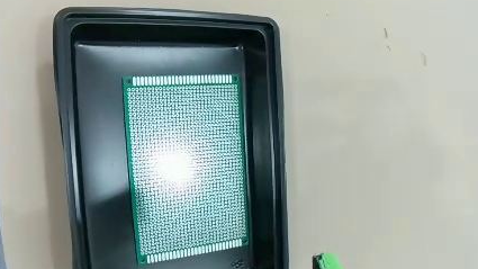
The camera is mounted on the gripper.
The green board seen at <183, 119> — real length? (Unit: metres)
Best guess, 0.120 metres.
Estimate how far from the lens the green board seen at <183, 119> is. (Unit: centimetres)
Maybe 26.3 centimetres.
